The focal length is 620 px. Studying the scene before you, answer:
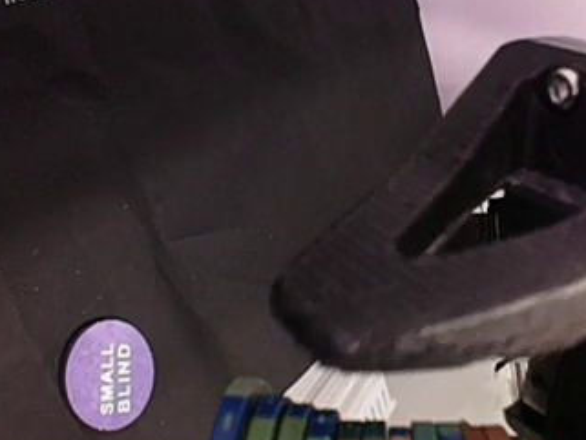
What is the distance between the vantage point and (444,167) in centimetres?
8.4

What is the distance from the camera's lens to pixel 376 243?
0.07m

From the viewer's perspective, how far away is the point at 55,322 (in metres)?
0.23

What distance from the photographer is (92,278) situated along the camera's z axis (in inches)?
9.89

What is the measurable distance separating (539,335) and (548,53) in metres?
0.06

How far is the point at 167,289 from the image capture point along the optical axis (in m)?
0.29

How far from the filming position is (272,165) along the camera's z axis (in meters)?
0.37

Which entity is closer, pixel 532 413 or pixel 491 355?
pixel 491 355

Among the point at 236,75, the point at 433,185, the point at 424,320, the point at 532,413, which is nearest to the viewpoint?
the point at 424,320

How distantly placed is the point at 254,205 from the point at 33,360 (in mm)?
162

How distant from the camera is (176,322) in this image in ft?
0.95

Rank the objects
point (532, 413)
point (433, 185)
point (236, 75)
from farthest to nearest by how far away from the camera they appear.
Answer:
point (236, 75)
point (532, 413)
point (433, 185)

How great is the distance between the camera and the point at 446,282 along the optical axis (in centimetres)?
6.5

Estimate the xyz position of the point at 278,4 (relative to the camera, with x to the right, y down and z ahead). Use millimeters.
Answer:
(-11, -135, 378)

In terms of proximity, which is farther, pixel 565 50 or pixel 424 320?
pixel 565 50

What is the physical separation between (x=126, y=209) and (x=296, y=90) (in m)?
0.16

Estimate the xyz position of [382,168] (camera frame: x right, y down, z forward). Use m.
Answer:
(0.072, -0.041, 0.497)

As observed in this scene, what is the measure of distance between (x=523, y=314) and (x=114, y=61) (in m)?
0.24

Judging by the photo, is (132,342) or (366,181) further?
(366,181)

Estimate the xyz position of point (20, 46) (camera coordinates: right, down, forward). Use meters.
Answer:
(-0.109, -0.065, 0.224)

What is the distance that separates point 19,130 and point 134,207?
67 mm

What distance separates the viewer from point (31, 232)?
22.8cm

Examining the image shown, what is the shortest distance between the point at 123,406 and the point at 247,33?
215 mm
